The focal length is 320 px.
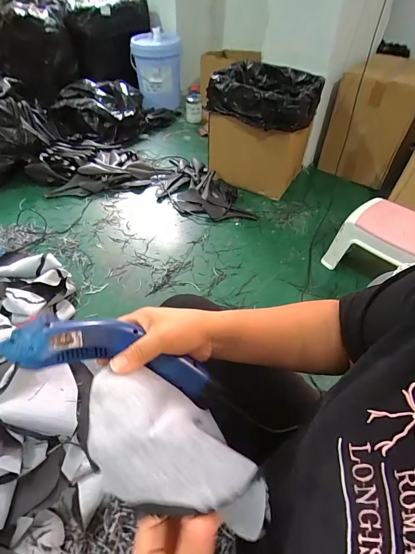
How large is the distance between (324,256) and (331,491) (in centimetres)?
100.1

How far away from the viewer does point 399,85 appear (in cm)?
131.0

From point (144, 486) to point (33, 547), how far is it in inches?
23.27

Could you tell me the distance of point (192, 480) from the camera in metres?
0.230

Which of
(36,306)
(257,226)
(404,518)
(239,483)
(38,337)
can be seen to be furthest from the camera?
(257,226)

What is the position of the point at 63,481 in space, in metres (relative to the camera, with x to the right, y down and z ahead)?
(-0.312, 0.441, 0.671)

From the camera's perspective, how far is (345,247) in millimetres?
1058

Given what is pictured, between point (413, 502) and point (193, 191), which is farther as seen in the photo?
point (193, 191)

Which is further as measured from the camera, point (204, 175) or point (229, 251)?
point (204, 175)

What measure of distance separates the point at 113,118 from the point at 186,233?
91.0 centimetres

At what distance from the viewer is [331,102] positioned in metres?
1.406

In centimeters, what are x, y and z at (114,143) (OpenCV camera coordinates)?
(-49.7, -70.9, 165.7)

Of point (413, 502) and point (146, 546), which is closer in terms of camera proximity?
point (413, 502)

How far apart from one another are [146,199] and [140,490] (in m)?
1.314

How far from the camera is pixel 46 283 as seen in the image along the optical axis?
994mm

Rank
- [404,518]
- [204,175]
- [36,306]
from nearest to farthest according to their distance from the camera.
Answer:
[404,518] → [36,306] → [204,175]

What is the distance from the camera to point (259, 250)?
1.202 meters

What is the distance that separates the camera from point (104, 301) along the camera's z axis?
102.8 cm

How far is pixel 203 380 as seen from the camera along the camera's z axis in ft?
1.140

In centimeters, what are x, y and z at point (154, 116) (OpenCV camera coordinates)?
(-31.6, -94.6, 185.2)

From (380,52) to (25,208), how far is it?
67.02 inches

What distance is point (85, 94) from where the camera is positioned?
164.3cm

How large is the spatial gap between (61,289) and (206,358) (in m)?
0.804
